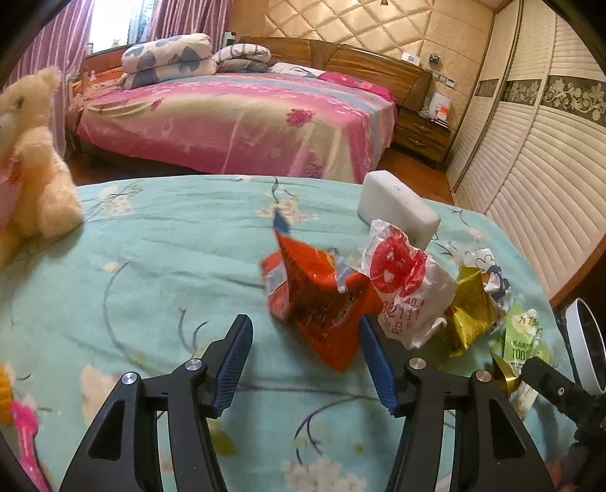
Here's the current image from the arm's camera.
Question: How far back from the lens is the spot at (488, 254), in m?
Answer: 0.157

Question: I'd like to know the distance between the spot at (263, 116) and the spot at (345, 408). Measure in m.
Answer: 0.606

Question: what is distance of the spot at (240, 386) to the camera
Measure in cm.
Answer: 11.7

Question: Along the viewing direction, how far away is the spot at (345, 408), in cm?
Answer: 11.6

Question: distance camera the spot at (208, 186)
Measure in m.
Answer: 0.252

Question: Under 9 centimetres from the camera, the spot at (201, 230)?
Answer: No

